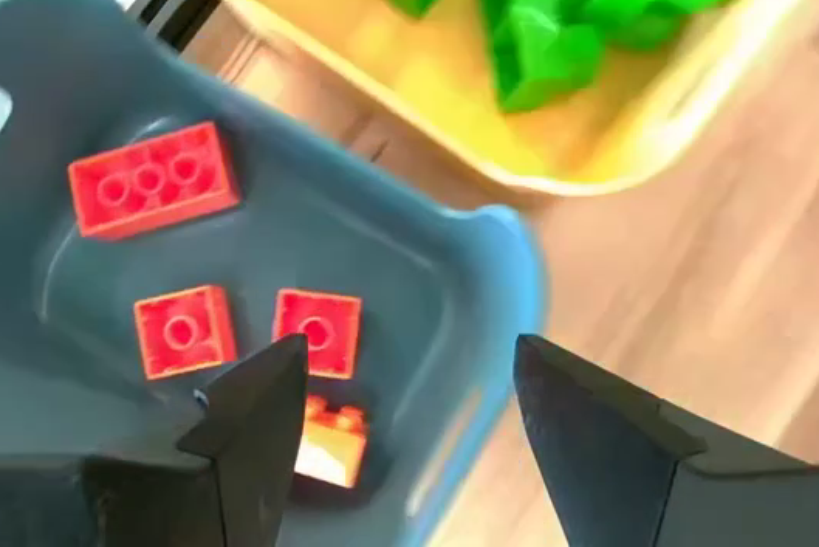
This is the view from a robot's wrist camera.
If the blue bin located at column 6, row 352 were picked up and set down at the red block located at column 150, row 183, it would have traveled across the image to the right.
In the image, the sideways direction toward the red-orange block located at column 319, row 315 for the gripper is left.
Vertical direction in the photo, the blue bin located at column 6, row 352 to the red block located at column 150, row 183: up.
